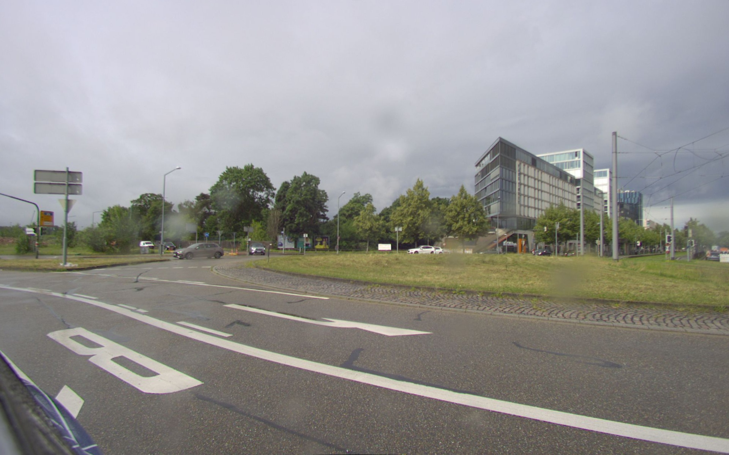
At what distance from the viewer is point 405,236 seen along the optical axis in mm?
66351

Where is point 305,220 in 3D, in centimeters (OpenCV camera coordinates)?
(-1027, -105, 7233)

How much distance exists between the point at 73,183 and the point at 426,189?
5685cm

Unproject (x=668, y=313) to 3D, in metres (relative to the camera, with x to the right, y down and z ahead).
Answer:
(6.06, 1.65, 7.41)

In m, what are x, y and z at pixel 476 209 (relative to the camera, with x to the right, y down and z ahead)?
(21.05, -2.87, 67.88)

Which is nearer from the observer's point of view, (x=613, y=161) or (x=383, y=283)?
(x=383, y=283)

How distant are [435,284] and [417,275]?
314 centimetres

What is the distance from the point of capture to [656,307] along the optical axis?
789 centimetres

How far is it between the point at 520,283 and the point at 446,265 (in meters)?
8.15

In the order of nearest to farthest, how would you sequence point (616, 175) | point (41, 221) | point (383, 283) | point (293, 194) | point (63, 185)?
point (383, 283) < point (63, 185) < point (616, 175) < point (41, 221) < point (293, 194)

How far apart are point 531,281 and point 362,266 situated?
892 centimetres

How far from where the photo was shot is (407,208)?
66493 mm

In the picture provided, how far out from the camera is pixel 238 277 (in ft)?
48.0

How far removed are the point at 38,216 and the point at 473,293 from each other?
45191mm

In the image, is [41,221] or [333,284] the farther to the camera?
[41,221]

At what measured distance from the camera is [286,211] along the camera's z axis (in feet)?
244

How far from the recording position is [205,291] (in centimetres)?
1113

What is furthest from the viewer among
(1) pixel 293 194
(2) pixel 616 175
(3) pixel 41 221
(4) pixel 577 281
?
(1) pixel 293 194

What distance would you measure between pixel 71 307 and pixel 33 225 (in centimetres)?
4697

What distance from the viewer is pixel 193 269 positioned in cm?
2039

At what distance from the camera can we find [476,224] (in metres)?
67.8

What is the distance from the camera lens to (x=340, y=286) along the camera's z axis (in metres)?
11.8

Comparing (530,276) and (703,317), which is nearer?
(703,317)
